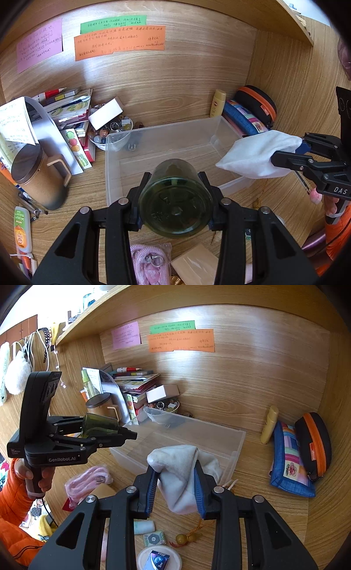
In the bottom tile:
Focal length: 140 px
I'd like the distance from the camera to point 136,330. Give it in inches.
Approx. 13.5 in
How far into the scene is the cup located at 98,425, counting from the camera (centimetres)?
Approx. 17.4 cm
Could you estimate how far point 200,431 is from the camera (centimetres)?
Approx. 31.1 cm
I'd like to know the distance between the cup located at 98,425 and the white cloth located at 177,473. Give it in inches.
Approx. 5.4 in
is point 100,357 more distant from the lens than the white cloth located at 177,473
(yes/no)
Yes
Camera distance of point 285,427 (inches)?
Approx. 9.8 in
